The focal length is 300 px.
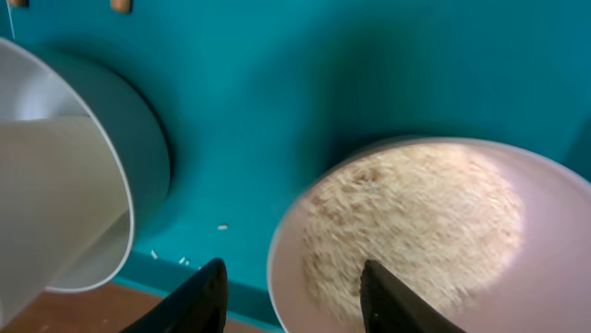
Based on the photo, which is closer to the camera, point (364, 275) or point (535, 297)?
point (364, 275)

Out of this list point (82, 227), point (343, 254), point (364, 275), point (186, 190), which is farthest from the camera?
point (186, 190)

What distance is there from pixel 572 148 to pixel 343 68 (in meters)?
0.100

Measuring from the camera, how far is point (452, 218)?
0.430 feet

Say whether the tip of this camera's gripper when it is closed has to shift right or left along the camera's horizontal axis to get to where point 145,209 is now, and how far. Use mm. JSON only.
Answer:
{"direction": "left", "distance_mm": 65}

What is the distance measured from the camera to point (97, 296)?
8.82 inches

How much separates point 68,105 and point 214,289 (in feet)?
0.468

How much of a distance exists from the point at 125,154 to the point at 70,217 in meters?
0.030

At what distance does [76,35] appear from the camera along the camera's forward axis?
5.93 inches

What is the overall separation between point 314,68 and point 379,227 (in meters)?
0.077

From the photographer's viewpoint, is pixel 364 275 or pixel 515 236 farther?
pixel 515 236

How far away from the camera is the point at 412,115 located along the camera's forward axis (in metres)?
0.132

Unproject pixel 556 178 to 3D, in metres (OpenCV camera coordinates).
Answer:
(0.097, 0.005, 0.109)

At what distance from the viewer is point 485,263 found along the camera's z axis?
0.436 feet

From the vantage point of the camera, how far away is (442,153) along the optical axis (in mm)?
120

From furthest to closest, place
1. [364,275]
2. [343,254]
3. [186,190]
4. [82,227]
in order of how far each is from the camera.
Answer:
[186,190]
[343,254]
[82,227]
[364,275]

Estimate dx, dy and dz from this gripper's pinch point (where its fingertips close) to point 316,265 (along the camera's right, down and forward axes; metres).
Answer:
(0.011, 0.011, 0.043)

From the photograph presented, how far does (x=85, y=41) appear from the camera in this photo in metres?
0.150

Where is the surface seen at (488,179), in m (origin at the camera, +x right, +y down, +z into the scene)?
(0.080, 0.006, 0.122)

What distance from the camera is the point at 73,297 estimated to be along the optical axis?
0.230m

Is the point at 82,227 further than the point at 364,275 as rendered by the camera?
Yes

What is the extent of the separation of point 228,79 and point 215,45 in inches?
0.62

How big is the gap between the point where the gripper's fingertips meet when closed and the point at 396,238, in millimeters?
64

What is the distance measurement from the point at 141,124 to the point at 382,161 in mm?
109

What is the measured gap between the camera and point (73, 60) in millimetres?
129

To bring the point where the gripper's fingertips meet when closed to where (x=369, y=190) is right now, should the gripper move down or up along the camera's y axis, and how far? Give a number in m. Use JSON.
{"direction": "up", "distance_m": 0.024}

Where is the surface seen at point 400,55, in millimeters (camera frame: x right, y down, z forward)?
(45, -46, 125)
